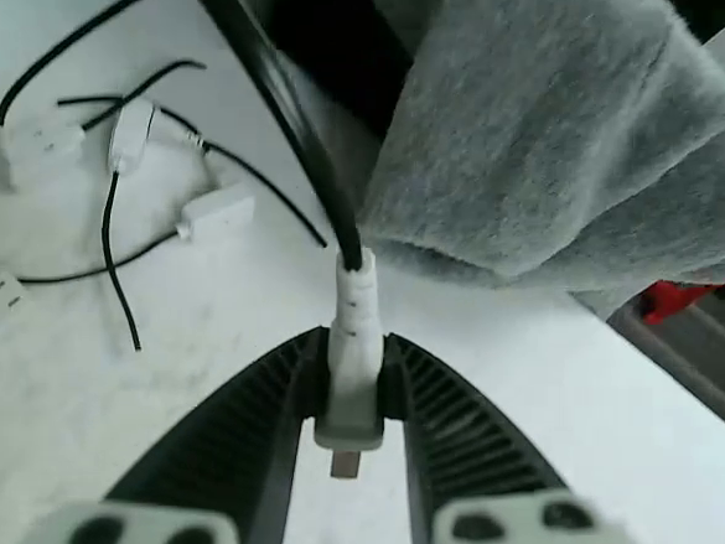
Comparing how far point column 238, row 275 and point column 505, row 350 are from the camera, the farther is point column 505, row 350.
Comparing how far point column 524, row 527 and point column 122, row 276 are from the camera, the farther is point column 122, row 276.
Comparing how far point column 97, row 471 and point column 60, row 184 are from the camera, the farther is point column 60, row 184.
